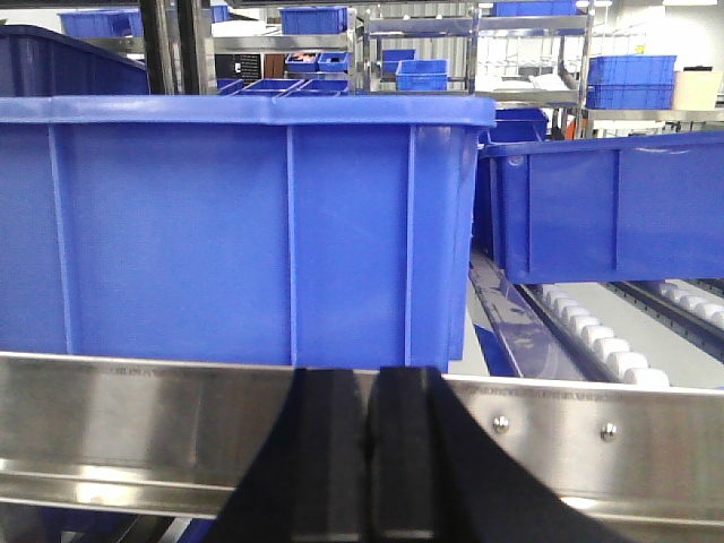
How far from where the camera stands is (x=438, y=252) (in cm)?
31.6

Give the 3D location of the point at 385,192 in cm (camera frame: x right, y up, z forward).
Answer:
(1.3, 3.3, 31.0)

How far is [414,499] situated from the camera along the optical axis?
3.08 inches

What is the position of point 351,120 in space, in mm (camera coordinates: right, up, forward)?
(-6, 70, 294)

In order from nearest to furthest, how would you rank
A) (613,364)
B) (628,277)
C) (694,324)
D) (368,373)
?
(368,373), (613,364), (694,324), (628,277)

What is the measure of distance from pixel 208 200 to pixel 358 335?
0.118 m

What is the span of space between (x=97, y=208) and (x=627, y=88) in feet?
8.218

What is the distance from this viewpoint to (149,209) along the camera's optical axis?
1.074 ft

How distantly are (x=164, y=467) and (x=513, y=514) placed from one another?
0.320m

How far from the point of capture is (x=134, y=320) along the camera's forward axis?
34.7 cm

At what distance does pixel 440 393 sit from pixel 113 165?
0.910ft

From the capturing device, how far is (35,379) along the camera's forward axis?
1.092 ft

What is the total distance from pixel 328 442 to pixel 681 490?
30.8 cm

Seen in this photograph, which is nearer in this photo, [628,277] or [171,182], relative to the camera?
[171,182]

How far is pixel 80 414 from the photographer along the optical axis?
337 mm

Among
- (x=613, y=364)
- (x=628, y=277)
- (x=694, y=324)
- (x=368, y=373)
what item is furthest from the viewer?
(x=628, y=277)

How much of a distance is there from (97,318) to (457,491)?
1.069 feet

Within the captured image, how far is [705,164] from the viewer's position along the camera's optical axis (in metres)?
0.640

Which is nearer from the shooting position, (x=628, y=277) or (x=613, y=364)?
(x=613, y=364)

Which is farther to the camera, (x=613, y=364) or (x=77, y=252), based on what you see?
(x=613, y=364)

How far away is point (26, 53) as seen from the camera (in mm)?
694

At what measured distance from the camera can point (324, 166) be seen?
0.308m

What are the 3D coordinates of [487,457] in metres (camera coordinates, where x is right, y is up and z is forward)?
(0.018, -0.030, 0.082)
